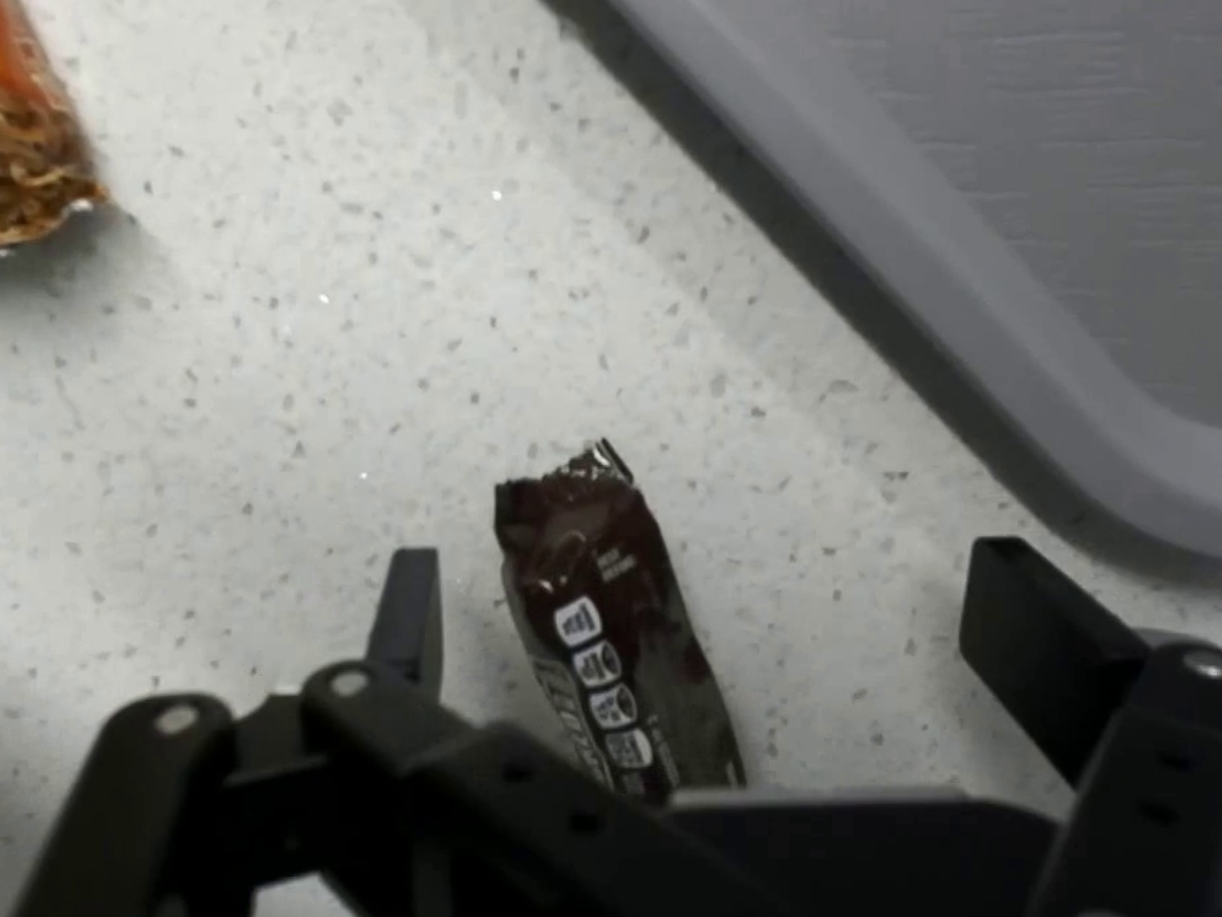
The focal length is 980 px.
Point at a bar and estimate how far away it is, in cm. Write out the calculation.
Location: (623, 645)
Edges: (530, 664), (685, 607)
Span in pixels = sqrt((685 - 530)**2 + (664 - 607)**2) = 165 px
True span ~ 3.0 cm
Depth = focal length * true span / span in pixels = 980 * 3.0 / 165 = 17.8 cm
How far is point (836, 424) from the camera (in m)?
0.18
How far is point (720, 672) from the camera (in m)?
0.20
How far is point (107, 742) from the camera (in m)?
0.10
